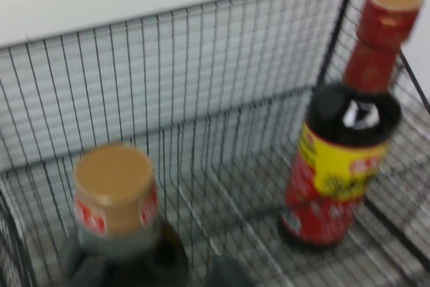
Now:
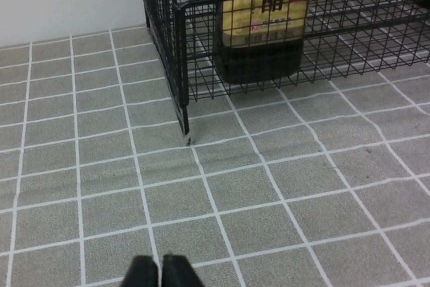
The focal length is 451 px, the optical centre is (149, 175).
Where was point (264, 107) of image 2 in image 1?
out of view
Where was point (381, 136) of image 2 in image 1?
out of view
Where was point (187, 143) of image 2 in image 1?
out of view
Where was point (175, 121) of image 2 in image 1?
out of view
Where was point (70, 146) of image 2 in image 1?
out of view
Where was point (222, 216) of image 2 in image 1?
out of view
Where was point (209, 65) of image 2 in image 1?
out of view
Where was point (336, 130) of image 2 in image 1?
out of view
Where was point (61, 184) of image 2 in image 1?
out of view
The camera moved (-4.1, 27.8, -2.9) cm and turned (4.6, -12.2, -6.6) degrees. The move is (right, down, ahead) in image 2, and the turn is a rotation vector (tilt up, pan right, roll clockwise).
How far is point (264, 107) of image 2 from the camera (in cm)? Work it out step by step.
In image 1: out of view, so can't triangulate
Estimated depth ≈ 40.5 cm
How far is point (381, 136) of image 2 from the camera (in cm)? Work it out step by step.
In image 1: out of view, so can't triangulate
Estimated depth ≈ 35.9 cm
